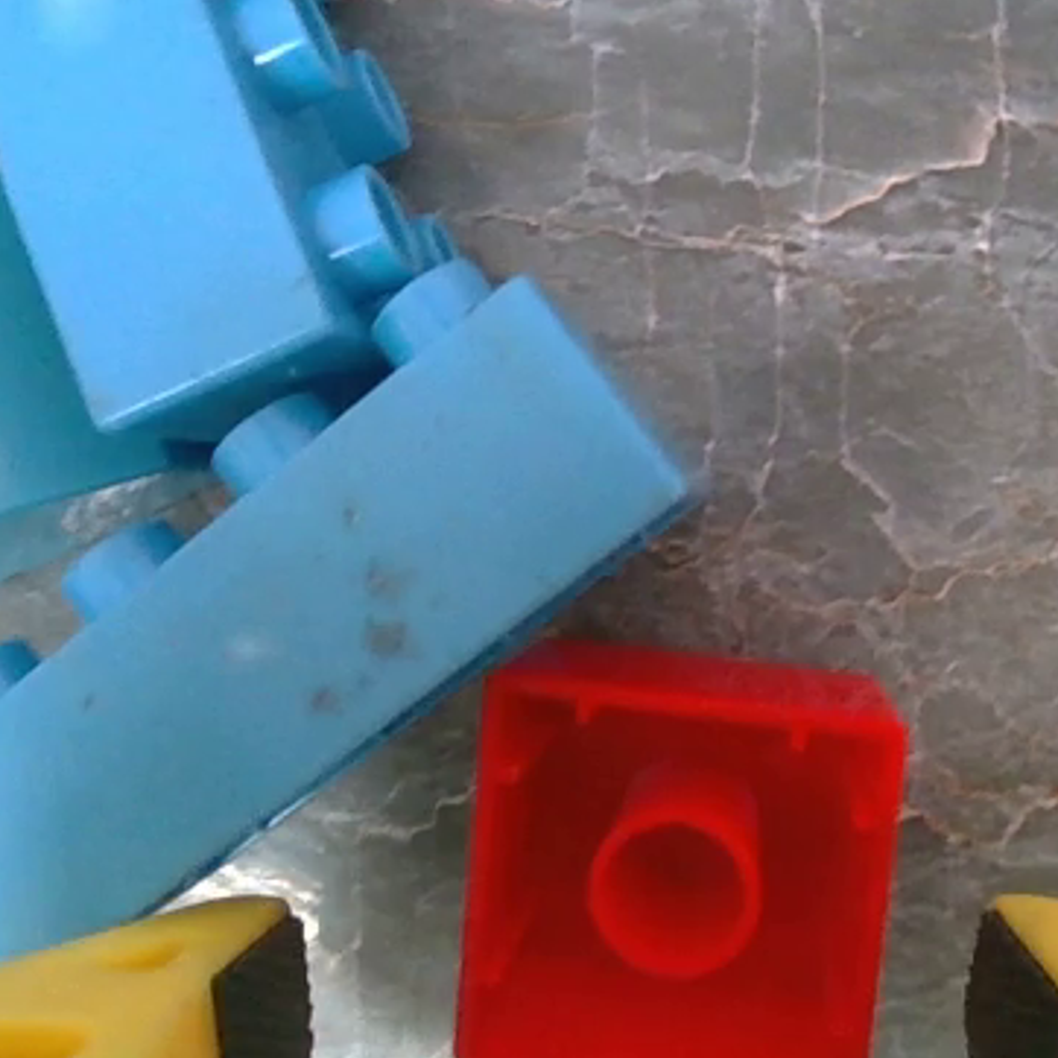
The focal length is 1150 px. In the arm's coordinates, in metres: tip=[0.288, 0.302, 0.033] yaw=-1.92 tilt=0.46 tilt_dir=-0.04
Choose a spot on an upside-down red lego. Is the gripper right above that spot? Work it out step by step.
Upside-down red lego: pixel (685, 881)
Where the gripper would land: (639, 949)
Offset right in the image ~ 0.003 m
Offset up in the image ~ 0.005 m
Image right, in the arm's axes = (cos(yaw), sin(yaw)) = (cos(-1.92), sin(-1.92)) = (-0.342, -0.940)
Image up, in the arm's axes = (-sin(yaw), cos(yaw)) = (0.940, -0.342)
Move = offset right * image right + offset up * image up = 0.003 * (-0.342, -0.940) + 0.005 * (0.940, -0.342) = (0.004, -0.005) m
Goal = tip + move = (0.288, 0.302) + (0.004, -0.005) = (0.292, 0.297) m
Distance to move = sqrt(0.004**2 + (-0.005)**2) = 0.006 m
Lined up (within 0.02 m)? 0.006 < 0.02, so yes
